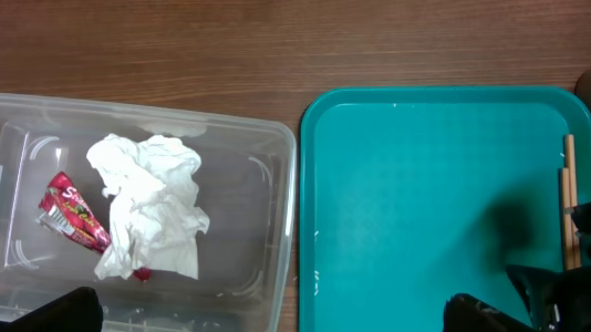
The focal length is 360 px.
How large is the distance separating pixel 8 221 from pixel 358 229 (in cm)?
37.5

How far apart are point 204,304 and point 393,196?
0.756 feet

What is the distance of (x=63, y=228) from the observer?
339 millimetres

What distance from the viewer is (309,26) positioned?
0.417 m

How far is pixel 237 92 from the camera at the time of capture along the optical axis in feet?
1.330

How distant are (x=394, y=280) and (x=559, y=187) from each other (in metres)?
0.201

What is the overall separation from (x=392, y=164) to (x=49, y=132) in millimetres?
375

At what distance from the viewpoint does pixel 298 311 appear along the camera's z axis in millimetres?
369

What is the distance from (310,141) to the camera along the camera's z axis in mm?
392

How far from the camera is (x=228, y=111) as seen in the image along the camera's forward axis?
402 millimetres

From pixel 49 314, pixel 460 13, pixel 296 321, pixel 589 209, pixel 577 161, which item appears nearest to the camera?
pixel 49 314

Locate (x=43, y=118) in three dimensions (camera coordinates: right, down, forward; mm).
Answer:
(-250, -47, 341)

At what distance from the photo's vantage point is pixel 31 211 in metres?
0.373

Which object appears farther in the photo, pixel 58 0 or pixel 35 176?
pixel 58 0

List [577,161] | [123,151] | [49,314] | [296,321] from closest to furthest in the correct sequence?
[49,314], [123,151], [296,321], [577,161]

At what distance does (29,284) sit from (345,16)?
45.5 cm

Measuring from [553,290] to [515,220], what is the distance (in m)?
0.113

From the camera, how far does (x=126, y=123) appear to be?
0.337 meters

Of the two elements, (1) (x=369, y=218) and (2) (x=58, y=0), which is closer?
(1) (x=369, y=218)

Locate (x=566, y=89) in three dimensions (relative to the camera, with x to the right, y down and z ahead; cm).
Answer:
(29.5, -8.4, 41.1)

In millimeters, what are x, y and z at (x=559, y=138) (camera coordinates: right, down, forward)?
(283, -29, 401)

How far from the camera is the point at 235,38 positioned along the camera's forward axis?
41.4 cm
